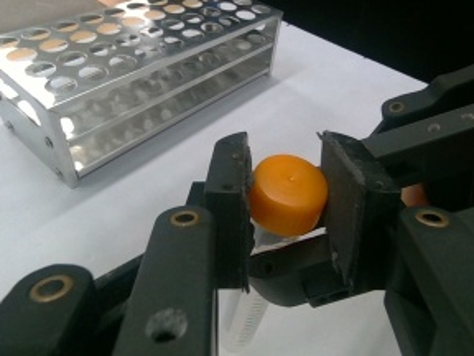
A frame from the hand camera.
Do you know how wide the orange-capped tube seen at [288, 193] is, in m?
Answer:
0.019 metres.
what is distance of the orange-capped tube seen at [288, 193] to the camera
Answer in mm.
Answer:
89 millimetres.
